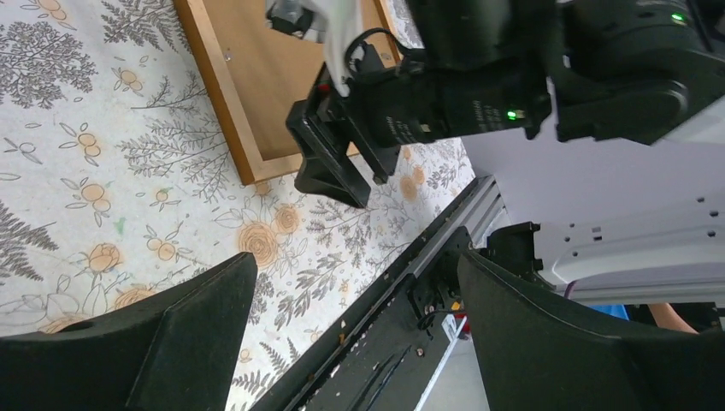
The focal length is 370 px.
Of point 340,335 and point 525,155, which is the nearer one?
point 340,335

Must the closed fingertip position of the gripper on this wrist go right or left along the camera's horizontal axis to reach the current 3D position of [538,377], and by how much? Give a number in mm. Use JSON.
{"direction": "right", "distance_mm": 42}

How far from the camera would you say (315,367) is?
13.68 inches

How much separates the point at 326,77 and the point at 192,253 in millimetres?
167

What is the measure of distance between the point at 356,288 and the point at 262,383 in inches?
5.55

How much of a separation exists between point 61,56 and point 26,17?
27mm

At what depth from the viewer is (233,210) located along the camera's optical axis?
1.038 ft

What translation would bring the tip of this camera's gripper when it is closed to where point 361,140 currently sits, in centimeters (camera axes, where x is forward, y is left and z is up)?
(10.6, 0.0, 6.6)

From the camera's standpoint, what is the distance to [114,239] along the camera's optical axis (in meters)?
0.246

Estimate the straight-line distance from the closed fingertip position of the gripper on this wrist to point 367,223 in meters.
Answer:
0.294

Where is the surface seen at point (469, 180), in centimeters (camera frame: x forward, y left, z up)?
(68.6, -19.7, 5.5)

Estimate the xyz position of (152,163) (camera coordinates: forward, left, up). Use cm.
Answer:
(27.5, 15.9, 3.4)

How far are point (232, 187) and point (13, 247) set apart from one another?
0.147m

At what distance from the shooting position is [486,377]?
0.119 metres

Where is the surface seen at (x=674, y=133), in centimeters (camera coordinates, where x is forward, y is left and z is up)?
(20.2, -17.2, 4.2)

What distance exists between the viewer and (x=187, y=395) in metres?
0.091

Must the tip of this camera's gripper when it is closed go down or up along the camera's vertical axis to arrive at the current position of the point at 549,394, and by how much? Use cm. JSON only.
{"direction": "down", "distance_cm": 2.1}

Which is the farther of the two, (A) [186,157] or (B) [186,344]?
(A) [186,157]

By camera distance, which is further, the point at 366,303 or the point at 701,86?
the point at 366,303

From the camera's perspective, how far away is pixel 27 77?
0.756ft

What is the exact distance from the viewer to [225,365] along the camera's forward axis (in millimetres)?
115

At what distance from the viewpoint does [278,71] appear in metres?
0.375

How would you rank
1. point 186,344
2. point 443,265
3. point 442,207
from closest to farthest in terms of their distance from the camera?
point 186,344
point 443,265
point 442,207

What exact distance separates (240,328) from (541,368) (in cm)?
9.6

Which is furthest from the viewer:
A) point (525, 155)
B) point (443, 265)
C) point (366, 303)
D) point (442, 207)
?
point (525, 155)

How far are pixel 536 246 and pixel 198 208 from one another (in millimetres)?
360

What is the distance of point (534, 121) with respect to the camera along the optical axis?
0.216 metres
